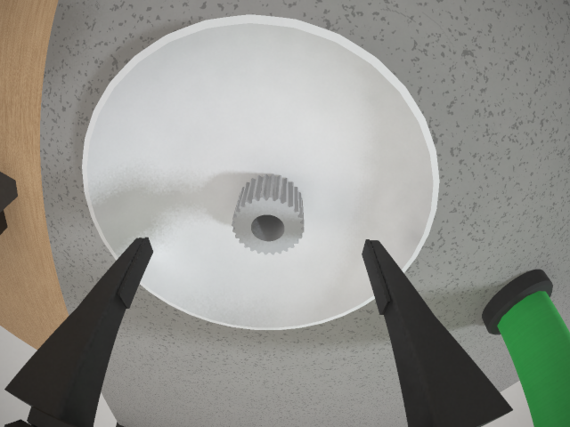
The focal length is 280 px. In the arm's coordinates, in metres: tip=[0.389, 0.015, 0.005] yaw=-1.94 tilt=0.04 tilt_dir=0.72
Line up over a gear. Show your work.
Gear: at (266, 226)
Where the gripper would land: (261, 200)
Gap right in the picture ≈ 0.004 m
Gap up in the picture ≈ -0.009 m
Picture right, in the arm's axes = (cos(yaw), sin(yaw)) = (cos(-1.94), sin(-1.94)) = (-0.361, -0.933)
Picture up, in the arm's axes = (-sin(yaw), cos(yaw)) = (0.933, -0.361)
Move = gap right * picture right + gap up * picture up = 0.004 * (-0.361, -0.933) + (-0.009) * (0.933, -0.361) = (-0.010, 0.000) m
New position = tip + move = (0.389, 0.015) + (-0.010, 0.000) = (0.379, 0.015) m
Length of the move = sqrt((-0.010)^2 + 0.000^2) = 0.010 m
Lined up already (within 0.02 m)? 0.010 < 0.02, so yes
